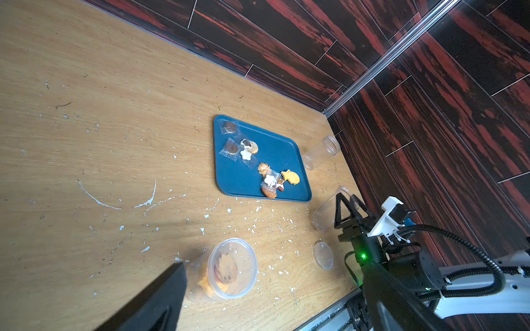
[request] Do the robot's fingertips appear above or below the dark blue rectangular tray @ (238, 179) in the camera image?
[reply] The robot's fingertips appear below the dark blue rectangular tray @ (238, 179) in the camera image.
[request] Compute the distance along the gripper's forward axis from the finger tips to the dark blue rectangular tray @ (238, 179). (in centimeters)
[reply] Projected onto the approach axis, the distance from the fingertips to the dark blue rectangular tray @ (238, 179) comes to 32.2 cm.
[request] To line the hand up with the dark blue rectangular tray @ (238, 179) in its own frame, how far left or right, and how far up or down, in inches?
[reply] The sideways and vertical offset from the gripper's axis to the dark blue rectangular tray @ (238, 179) is 3.1 in to the left and 5.4 in down.
